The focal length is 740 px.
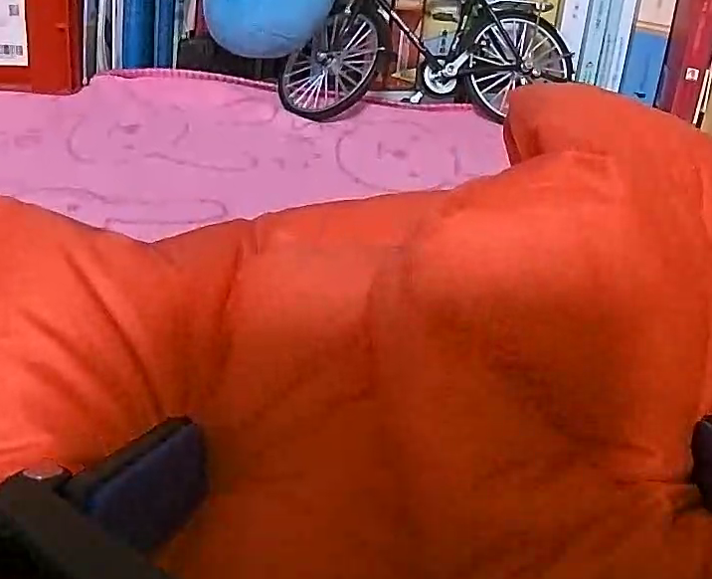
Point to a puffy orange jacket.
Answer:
(555, 304)

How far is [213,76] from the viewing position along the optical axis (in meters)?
0.392

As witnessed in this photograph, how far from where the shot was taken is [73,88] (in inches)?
14.98

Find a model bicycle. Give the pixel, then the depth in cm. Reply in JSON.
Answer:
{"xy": [426, 46], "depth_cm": 39.1}

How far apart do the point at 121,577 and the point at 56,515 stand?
16 millimetres

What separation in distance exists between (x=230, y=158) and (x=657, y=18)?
0.256m

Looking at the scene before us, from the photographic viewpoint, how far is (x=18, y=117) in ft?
1.148

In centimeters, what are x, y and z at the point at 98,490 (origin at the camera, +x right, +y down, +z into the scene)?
(-3.9, 3.0, 10.4)

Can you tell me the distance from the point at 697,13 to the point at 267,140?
0.244 metres

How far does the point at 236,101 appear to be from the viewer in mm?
378

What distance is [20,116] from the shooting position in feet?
1.157

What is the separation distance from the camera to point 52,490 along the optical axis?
0.095 meters

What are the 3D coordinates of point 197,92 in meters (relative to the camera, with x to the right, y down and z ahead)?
(-0.087, -0.105, 0.384)

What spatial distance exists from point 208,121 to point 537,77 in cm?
17.9

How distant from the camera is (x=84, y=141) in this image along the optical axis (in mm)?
333

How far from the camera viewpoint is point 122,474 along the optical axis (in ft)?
0.363
